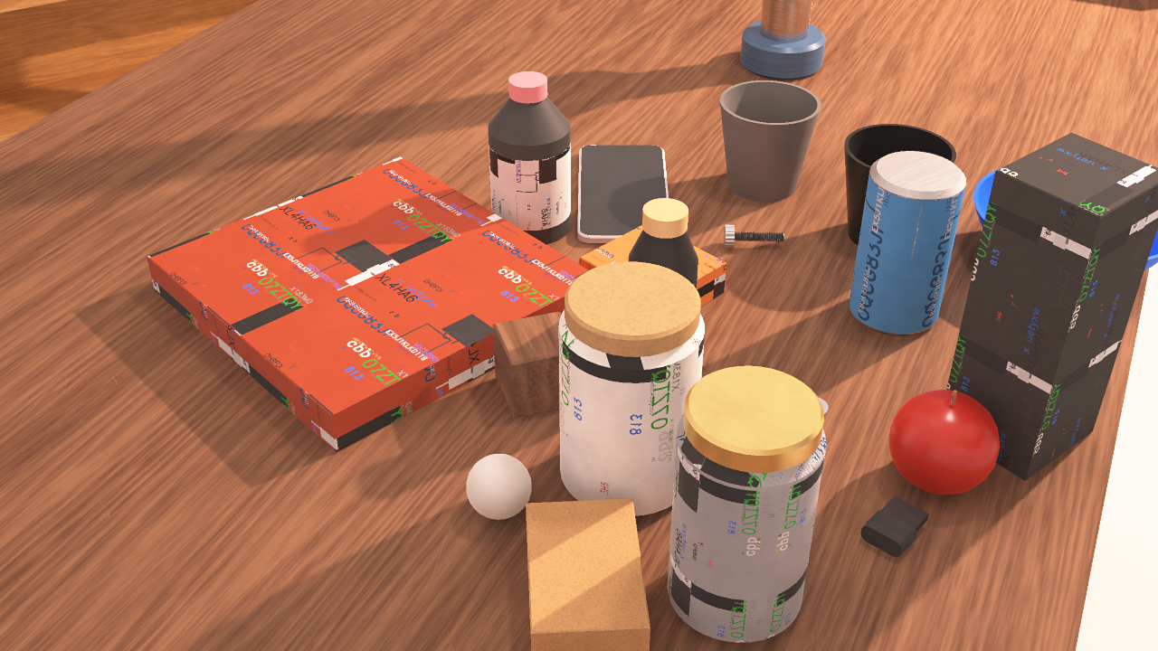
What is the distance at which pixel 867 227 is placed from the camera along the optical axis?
34.95 inches

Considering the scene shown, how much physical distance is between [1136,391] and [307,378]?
1769 mm

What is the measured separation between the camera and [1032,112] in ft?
3.99

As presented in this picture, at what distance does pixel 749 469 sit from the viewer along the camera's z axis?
61.0 cm

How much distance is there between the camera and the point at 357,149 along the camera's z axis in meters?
1.15

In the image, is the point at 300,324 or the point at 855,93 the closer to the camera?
the point at 300,324

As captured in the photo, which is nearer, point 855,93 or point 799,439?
point 799,439

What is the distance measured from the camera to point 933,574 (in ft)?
2.39

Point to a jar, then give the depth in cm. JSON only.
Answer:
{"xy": [626, 381], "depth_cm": 69.7}

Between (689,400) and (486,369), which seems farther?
(486,369)

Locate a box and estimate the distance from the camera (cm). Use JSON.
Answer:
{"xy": [585, 577], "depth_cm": 68.7}

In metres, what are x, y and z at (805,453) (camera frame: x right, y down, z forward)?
(0.112, 0.063, 0.615)

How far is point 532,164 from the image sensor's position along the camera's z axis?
973mm

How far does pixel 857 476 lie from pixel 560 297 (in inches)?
9.73

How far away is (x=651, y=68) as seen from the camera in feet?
4.26

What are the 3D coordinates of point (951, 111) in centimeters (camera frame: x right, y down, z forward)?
(36.4, -20.9, 121.7)

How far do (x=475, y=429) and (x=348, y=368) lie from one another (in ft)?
0.31

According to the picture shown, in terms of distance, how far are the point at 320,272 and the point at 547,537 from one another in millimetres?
320

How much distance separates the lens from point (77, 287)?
0.97m
